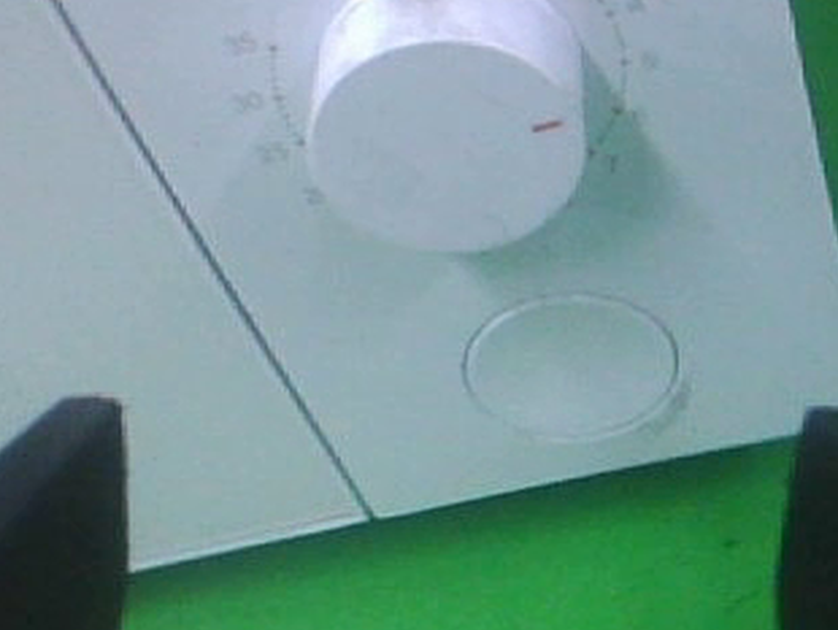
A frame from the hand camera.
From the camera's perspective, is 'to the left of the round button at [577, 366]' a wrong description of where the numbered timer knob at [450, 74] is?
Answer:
no
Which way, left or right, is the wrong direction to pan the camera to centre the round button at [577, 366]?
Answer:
left
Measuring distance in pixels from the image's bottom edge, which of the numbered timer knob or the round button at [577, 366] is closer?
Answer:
the round button
